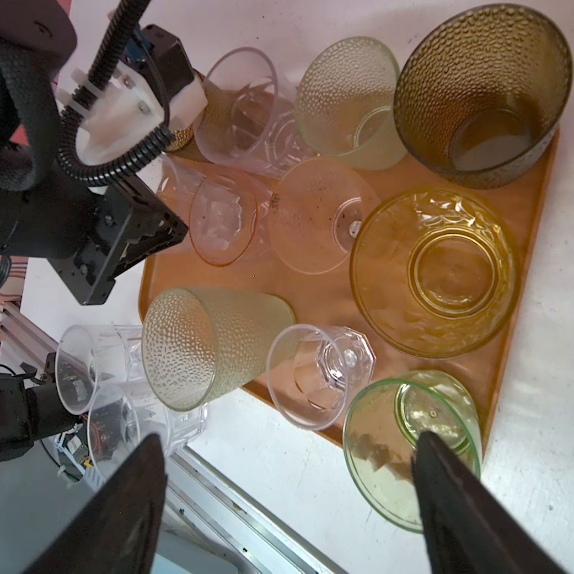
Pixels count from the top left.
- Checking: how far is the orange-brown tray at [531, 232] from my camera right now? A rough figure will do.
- 24 centimetres
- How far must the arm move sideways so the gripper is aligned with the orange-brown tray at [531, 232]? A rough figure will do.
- right by 16 centimetres
